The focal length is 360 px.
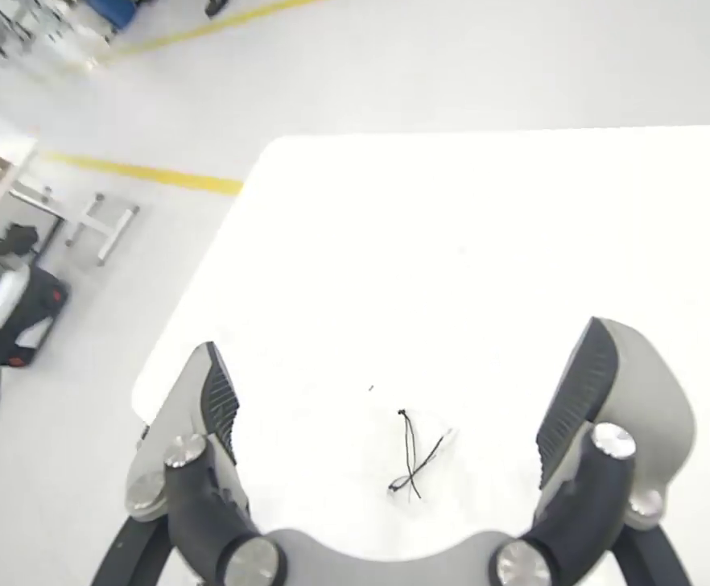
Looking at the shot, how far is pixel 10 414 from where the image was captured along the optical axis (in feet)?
8.153

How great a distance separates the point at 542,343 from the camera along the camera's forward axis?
343mm

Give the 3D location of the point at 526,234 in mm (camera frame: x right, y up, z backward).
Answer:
(200, 66, -400)

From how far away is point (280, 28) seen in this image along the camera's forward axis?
8.638ft

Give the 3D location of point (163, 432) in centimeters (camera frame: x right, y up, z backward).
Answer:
(-4.6, -3.5, -9.2)

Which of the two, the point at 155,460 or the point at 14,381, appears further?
the point at 14,381

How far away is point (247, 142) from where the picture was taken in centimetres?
229.2

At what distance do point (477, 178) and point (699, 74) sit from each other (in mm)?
1138

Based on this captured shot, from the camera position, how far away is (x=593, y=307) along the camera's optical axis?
0.330 meters

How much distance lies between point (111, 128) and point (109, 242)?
5.054ft

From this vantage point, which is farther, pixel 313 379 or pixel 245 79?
pixel 245 79

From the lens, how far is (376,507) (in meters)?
0.371

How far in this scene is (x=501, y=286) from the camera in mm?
393

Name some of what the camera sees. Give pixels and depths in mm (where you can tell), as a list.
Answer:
- white table (571,226): 374 mm
- zip ties (412,455)

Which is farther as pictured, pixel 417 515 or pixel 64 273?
pixel 64 273

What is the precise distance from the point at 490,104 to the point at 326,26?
143.6cm

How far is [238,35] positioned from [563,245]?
3.363 m

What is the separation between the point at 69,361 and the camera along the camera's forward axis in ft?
7.703
